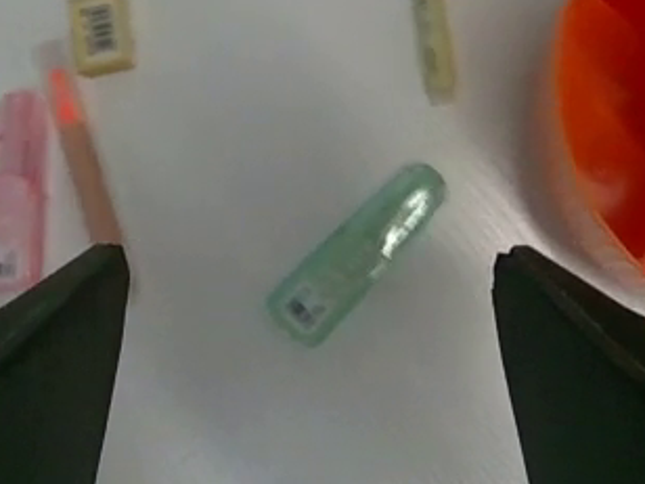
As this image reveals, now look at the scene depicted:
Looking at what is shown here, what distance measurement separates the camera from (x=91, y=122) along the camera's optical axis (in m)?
0.345

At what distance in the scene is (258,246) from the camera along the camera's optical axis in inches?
13.15

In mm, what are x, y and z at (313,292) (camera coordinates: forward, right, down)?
(320, -4, 19)

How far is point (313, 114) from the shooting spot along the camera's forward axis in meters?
0.332

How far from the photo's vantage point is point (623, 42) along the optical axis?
0.935 feet

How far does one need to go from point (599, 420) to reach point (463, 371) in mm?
223

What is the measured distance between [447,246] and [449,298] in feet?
0.066

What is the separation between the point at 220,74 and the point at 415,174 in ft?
0.299

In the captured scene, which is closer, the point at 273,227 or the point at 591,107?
the point at 591,107

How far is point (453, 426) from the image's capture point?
32.2cm

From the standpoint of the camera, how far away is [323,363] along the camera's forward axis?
0.329 meters

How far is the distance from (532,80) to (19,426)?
0.867 ft

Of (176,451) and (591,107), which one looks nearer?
(591,107)

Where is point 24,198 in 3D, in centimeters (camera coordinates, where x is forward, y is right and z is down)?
(34.3, -12.4, -1.9)

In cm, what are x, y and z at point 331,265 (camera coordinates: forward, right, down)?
(32.1, 0.4, 0.8)

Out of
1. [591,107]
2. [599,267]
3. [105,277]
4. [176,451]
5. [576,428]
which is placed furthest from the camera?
[176,451]

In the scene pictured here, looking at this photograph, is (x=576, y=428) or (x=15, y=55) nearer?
(x=576, y=428)

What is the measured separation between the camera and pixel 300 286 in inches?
12.68

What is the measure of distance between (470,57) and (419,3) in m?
0.030

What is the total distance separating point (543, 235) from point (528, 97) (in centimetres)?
5.4

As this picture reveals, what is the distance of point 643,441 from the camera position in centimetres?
8.8

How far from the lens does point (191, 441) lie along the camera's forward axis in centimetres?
33.6

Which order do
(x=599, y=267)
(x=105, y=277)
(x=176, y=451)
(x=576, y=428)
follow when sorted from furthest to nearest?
(x=176, y=451) > (x=599, y=267) > (x=105, y=277) > (x=576, y=428)
